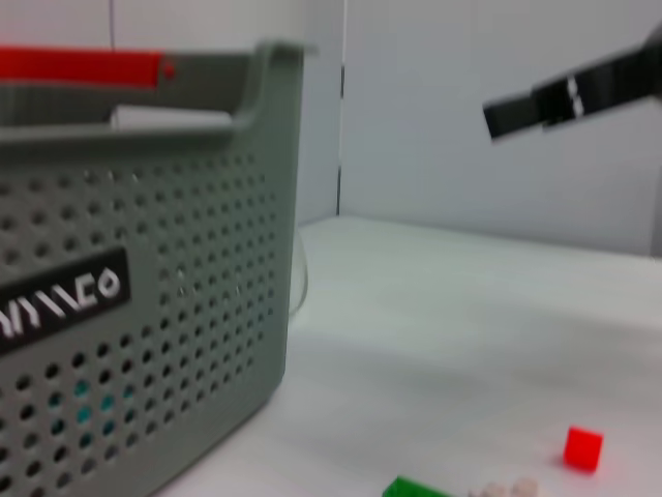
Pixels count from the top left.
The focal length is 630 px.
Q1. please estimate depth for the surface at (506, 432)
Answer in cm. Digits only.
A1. 33.6

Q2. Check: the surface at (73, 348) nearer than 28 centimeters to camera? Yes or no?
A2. yes

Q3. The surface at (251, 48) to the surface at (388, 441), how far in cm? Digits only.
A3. 48.0

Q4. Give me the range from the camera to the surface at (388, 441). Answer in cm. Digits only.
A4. 32.3

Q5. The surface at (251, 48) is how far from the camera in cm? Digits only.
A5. 67.0

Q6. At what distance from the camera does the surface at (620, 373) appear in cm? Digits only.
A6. 41.3

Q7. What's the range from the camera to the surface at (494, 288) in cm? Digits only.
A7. 58.2

